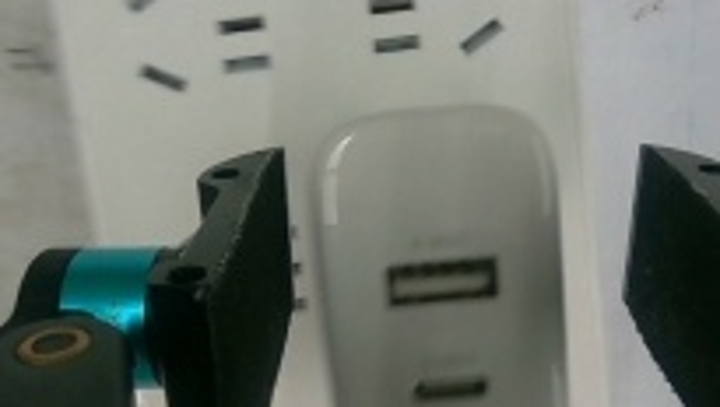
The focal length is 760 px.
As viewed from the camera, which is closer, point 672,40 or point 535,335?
point 535,335

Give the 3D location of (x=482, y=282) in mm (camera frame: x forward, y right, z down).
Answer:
(128, 21, 14)

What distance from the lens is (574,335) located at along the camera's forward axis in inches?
5.21

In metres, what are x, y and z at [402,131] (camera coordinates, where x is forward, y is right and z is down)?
(0.128, 0.007, -0.012)

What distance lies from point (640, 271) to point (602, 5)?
67 millimetres

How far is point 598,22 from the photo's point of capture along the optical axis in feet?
0.514

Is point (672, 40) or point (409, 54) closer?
point (409, 54)

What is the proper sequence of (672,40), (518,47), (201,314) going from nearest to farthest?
(201,314), (518,47), (672,40)

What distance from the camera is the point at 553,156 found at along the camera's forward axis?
0.129 metres

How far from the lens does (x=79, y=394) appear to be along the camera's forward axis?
67mm

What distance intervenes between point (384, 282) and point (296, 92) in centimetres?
3.5

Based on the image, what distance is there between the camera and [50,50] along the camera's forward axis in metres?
0.158

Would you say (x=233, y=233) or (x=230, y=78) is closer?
(x=233, y=233)

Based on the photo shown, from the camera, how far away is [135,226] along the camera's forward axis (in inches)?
5.22

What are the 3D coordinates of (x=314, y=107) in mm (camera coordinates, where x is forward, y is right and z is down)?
(130, -7, -16)

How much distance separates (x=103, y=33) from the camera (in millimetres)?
129

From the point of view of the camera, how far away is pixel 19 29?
0.517 ft

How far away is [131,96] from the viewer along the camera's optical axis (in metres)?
0.130

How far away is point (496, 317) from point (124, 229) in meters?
0.066

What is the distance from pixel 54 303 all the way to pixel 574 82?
87mm

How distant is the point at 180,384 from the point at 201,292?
1.1 cm

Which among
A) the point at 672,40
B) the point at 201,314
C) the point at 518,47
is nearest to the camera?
the point at 201,314

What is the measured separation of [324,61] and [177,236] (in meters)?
0.039
